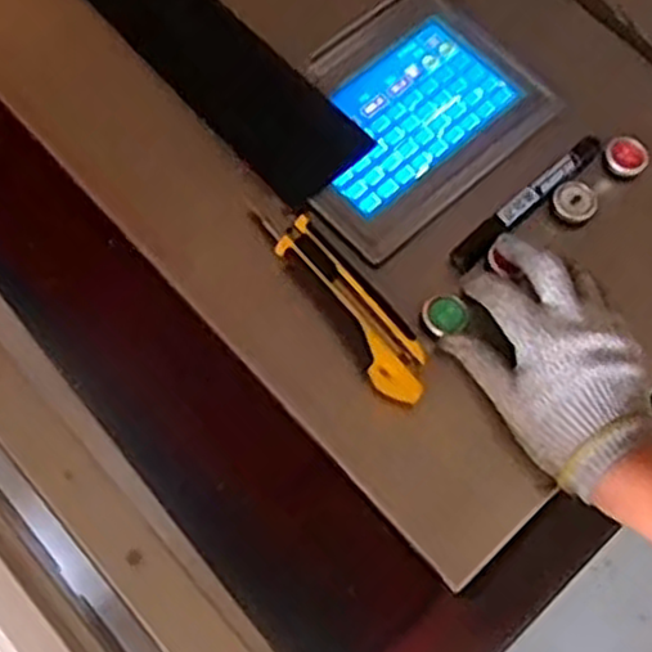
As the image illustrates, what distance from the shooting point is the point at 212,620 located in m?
0.406

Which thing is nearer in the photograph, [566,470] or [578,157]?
[566,470]

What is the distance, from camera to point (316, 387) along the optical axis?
542 mm

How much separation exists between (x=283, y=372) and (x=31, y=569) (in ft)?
0.624

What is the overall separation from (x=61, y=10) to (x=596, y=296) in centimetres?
40.7

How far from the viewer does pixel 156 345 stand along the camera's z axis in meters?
0.568

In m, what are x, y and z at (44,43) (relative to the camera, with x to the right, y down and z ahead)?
(-0.193, -0.194, 0.605)

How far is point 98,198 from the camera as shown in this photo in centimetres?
57.7

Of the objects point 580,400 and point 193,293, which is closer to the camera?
point 580,400

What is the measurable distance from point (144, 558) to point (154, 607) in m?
0.022

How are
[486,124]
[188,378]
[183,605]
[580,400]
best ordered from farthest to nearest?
[486,124], [188,378], [580,400], [183,605]

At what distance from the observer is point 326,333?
559 mm

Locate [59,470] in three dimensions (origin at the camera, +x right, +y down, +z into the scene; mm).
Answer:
(-125, 67, 422)

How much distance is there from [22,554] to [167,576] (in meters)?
0.068

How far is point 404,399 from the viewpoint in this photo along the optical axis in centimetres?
52.9

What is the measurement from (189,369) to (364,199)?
0.158m

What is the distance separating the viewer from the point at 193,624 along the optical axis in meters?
0.402

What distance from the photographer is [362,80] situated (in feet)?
2.045

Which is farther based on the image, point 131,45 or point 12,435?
point 131,45

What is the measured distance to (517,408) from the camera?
51.5 centimetres

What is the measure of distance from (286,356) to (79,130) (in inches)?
8.13

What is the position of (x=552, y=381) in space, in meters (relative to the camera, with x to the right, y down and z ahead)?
(0.125, 0.030, 0.499)

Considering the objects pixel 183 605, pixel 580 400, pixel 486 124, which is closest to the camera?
pixel 183 605
